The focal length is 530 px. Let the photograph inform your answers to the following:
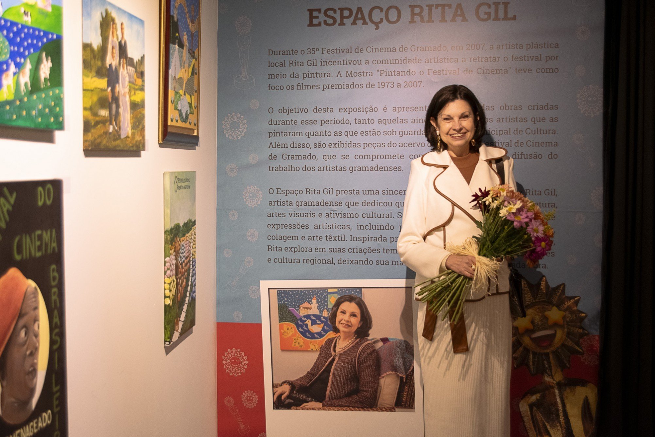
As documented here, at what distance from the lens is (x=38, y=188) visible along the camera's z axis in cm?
137

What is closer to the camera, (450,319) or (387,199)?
(450,319)

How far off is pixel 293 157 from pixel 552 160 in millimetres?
1436

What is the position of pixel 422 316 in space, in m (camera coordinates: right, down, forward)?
(0.47, 0.48, 2.57)

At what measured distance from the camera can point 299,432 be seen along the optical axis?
306cm

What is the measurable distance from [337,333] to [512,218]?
50.6 inches

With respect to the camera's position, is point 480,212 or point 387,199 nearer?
point 480,212

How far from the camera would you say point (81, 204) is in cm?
161

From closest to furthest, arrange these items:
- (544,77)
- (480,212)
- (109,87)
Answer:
(109,87) < (480,212) < (544,77)

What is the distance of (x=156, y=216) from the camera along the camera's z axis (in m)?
2.21

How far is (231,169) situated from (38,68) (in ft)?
5.84

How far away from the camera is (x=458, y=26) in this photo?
2.91m

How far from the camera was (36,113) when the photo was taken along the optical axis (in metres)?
1.32

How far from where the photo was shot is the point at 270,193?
3.07m

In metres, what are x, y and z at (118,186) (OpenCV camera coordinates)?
(-0.74, -0.11, 1.87)

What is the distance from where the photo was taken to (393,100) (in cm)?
298

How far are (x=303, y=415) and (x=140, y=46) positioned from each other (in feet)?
7.08

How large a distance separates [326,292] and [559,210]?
137 centimetres

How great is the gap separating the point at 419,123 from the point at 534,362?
4.83ft

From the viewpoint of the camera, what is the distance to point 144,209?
210 cm

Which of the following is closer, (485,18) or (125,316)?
(125,316)

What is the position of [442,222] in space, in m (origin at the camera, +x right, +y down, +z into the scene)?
(0.54, 0.02, 2.46)

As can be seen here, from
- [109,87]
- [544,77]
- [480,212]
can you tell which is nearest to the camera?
[109,87]
